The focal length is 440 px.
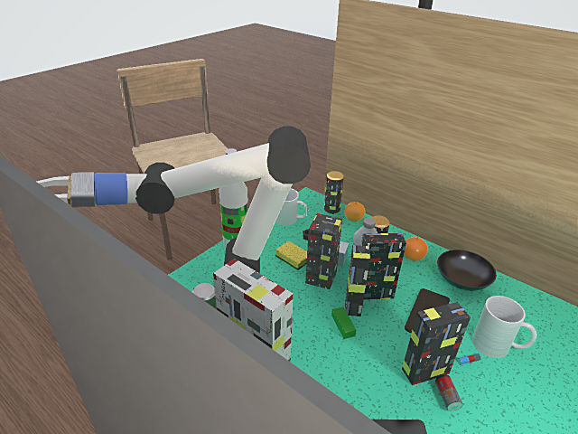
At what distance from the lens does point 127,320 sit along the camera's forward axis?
605mm

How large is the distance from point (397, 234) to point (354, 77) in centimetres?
60.5

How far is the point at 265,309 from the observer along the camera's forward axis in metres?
0.822

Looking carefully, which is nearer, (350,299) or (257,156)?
(257,156)

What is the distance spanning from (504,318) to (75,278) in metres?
0.896

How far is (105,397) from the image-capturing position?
934 mm

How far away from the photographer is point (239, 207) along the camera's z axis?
46.95 inches

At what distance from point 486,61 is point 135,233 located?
1.928 metres

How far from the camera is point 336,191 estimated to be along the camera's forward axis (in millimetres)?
1385

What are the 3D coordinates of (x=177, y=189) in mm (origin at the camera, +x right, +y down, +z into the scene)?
(-247, -61, 983)

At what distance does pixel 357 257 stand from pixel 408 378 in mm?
276

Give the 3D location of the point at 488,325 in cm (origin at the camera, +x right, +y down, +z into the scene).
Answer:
(43.1, 23.4, 96.2)

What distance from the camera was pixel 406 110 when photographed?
1346 millimetres

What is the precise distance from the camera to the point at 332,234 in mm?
1056

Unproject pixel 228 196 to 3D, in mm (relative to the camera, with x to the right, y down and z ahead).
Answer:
(-158, -53, 1168)

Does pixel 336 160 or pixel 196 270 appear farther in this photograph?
pixel 336 160

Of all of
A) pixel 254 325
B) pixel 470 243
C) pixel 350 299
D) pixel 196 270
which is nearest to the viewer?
pixel 254 325

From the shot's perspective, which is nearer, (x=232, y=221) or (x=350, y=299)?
(x=350, y=299)

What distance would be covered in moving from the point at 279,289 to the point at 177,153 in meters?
1.538

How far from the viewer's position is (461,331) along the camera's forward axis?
2.863 feet

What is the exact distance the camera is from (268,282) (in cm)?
87.1

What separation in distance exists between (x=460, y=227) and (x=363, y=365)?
64.5cm

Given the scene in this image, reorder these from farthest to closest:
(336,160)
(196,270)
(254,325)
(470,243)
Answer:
(336,160) > (470,243) > (196,270) > (254,325)
